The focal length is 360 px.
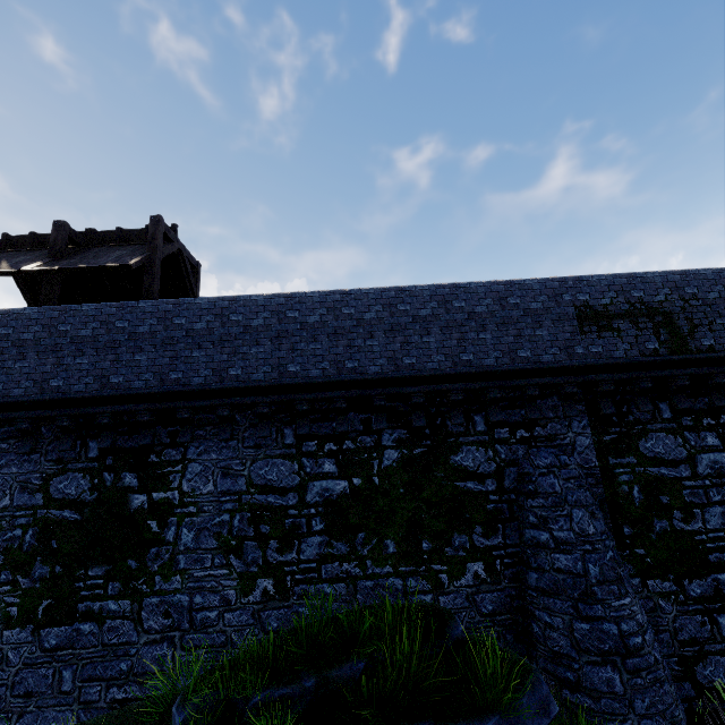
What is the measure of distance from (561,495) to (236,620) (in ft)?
26.4

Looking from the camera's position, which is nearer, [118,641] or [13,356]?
[118,641]

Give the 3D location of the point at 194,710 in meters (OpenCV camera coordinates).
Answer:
(-2.02, 4.19, 4.36)

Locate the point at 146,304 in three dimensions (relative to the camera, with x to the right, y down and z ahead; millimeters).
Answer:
(-5818, -1573, 9773)

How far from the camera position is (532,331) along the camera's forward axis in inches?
380

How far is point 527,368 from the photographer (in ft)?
30.7

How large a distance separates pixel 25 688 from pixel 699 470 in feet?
54.8

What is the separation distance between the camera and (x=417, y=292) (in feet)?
32.5

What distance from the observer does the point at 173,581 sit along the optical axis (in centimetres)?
855

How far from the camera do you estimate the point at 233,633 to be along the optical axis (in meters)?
8.29

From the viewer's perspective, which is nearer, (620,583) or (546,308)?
(620,583)

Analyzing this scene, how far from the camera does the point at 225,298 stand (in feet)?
32.3

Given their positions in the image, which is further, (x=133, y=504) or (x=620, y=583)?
(x=133, y=504)

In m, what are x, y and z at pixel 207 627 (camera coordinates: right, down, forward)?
(-3.55, 6.07, 8.32)

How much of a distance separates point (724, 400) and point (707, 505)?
278 cm

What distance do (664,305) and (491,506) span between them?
23.8ft

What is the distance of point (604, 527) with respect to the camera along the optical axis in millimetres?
8234

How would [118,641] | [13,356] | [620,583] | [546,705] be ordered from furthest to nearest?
[13,356], [118,641], [620,583], [546,705]

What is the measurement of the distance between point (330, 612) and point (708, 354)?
11.1 meters

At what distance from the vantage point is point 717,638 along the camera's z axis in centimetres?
834

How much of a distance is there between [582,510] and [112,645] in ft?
36.4

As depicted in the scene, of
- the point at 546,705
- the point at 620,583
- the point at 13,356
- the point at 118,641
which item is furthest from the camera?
the point at 13,356

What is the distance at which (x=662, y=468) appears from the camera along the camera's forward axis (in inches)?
365
